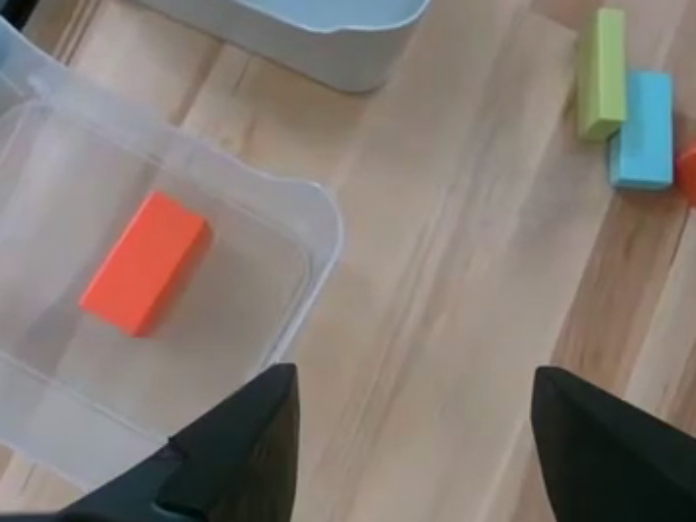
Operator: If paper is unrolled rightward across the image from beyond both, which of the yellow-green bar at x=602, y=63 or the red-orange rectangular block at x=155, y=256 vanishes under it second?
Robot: the yellow-green bar
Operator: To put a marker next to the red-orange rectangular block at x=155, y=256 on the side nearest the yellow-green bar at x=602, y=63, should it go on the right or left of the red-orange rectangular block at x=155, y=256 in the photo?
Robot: right
